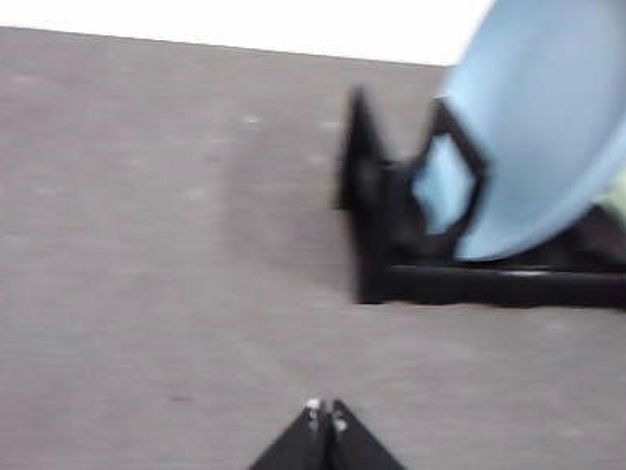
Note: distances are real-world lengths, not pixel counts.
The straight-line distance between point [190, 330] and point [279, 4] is forty-eight centimetres.
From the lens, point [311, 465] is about ten centimetres away.
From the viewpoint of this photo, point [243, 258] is forty centimetres away.
